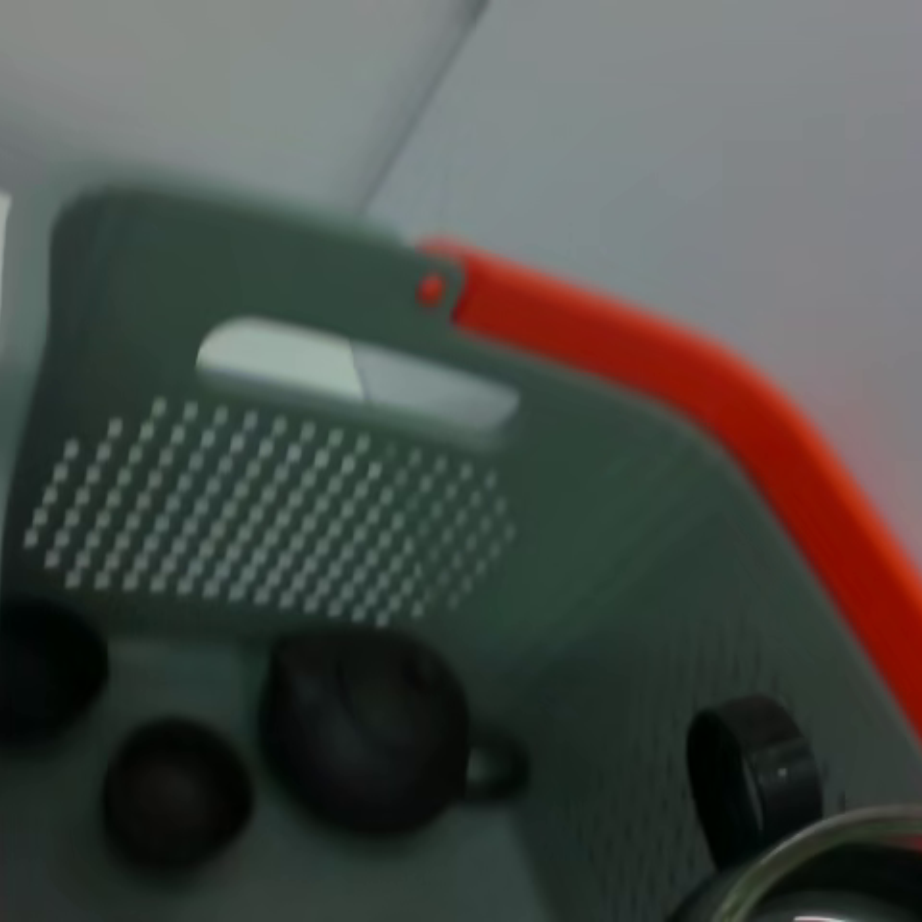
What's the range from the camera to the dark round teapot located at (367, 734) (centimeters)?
Approximately 40.2 centimeters
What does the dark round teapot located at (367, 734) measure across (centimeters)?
Approximately 8.2 centimeters
